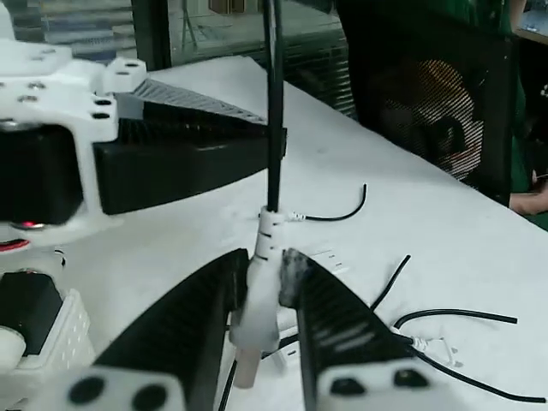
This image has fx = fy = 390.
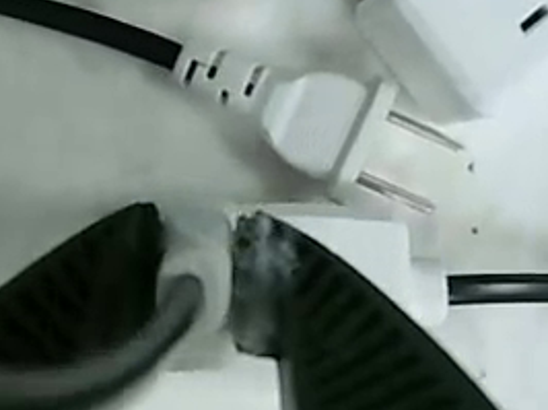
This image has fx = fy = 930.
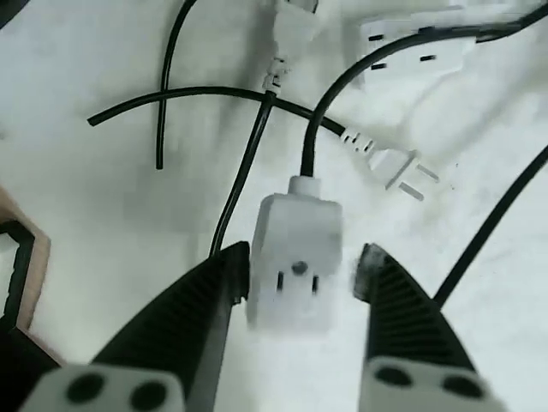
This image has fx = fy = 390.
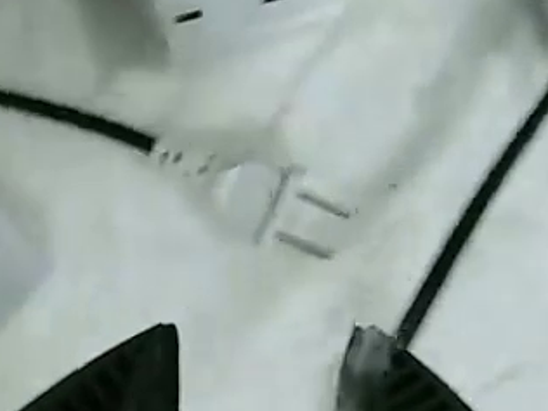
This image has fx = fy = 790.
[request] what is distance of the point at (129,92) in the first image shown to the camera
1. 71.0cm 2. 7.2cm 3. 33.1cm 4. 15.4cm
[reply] 4
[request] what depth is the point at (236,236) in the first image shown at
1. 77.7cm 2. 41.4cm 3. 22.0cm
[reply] 2
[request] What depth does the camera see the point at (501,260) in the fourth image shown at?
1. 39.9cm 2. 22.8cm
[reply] 2
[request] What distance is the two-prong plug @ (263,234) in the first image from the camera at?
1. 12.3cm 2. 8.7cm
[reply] 1
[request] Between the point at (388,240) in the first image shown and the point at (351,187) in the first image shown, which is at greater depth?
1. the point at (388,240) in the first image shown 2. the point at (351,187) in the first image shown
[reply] 2
